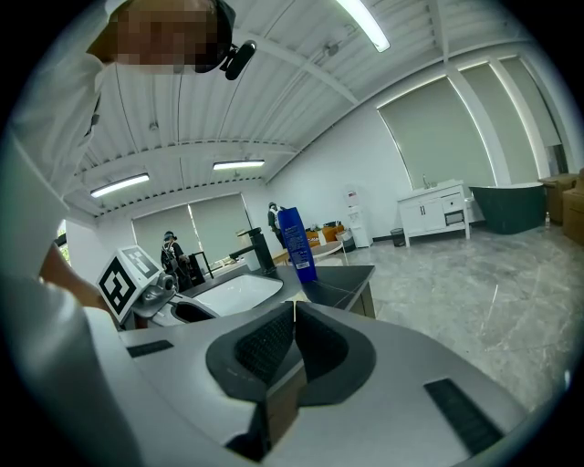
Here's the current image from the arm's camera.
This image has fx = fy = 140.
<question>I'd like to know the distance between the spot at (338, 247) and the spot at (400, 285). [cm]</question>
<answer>Roughly 83 cm.</answer>
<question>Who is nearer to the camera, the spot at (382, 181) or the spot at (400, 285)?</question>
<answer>The spot at (400, 285).</answer>
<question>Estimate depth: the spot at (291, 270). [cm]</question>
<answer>Roughly 47 cm.</answer>
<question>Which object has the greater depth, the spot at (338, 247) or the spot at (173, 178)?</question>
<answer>The spot at (173, 178).</answer>
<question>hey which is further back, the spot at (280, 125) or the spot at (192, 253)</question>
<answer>The spot at (192, 253).</answer>
